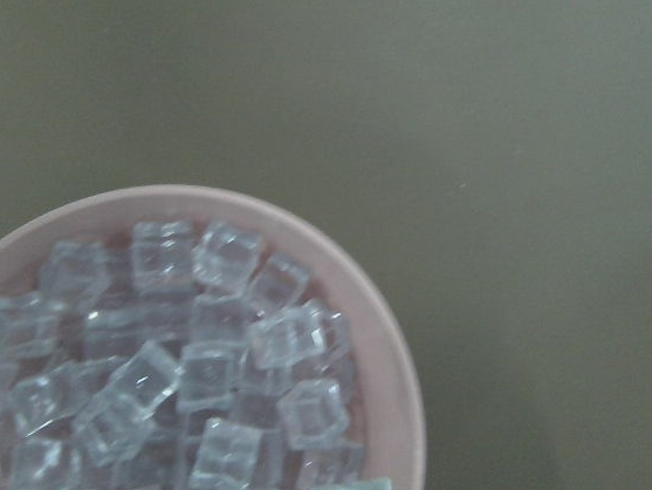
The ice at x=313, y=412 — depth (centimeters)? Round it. around 23 cm
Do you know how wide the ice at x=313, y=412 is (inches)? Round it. around 1 in
